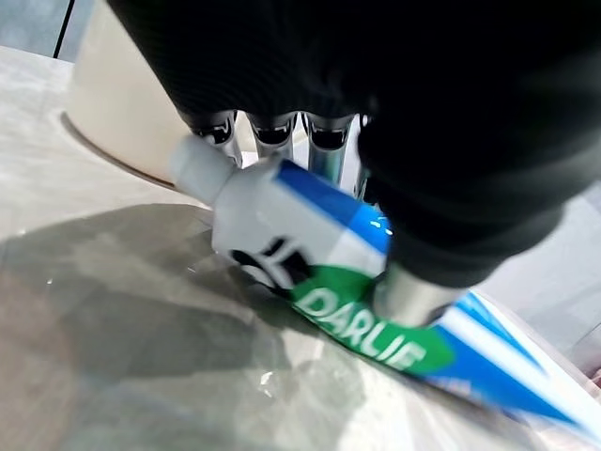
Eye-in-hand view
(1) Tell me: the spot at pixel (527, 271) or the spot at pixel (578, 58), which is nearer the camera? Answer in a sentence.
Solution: The spot at pixel (578, 58) is closer.
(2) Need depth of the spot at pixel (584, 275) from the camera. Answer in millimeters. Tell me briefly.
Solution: About 664 mm.
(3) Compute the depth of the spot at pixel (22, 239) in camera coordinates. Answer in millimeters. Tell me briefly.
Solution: 104 mm.
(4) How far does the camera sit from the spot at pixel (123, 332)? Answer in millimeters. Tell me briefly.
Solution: Close to 101 mm.
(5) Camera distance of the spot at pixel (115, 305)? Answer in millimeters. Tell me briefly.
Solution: Roughly 105 mm from the viewpoint.
